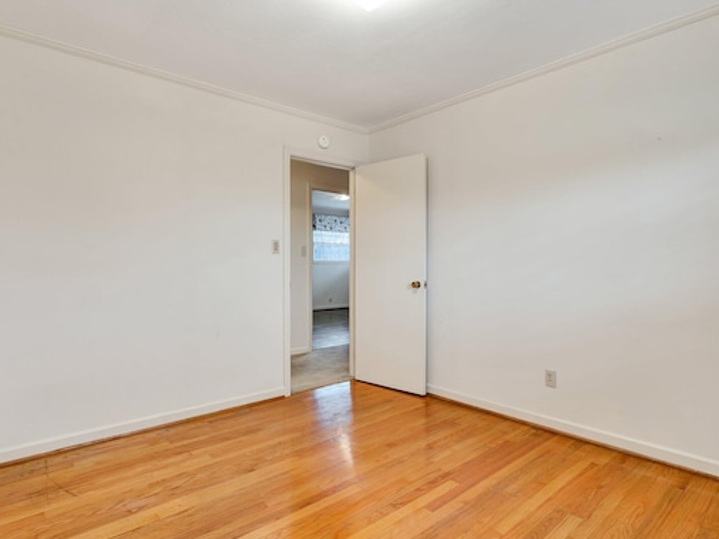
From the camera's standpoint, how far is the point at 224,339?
3.08 m

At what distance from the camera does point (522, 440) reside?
268 cm

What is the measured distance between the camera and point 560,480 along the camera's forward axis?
2.19 metres

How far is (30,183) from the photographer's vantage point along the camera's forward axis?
88.8 inches

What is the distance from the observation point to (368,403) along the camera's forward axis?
3.33m

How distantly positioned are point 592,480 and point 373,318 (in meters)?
2.07

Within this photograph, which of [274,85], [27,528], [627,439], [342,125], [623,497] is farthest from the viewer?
[342,125]

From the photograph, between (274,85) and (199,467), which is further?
(274,85)

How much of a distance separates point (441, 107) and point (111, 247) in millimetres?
2718

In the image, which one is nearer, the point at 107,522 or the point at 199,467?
the point at 107,522

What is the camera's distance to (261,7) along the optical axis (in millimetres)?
2089

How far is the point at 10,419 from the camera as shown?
7.21ft

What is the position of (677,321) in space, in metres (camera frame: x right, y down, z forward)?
(1.74, 0.29, 2.37)

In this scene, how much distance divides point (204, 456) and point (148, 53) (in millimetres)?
2474

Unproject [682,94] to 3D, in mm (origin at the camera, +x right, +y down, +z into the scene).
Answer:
(1746, -949, 2343)

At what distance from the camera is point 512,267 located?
3051 millimetres

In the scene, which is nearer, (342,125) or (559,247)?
(559,247)

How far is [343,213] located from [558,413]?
7.44 metres

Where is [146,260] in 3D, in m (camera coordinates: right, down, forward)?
(-1.43, -0.06, 2.68)

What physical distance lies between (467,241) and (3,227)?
304cm

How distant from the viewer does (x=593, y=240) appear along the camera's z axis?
2.65 metres

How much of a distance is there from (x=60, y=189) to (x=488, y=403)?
3.24 meters

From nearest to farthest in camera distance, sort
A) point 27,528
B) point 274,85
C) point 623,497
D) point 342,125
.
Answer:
point 27,528 < point 623,497 < point 274,85 < point 342,125
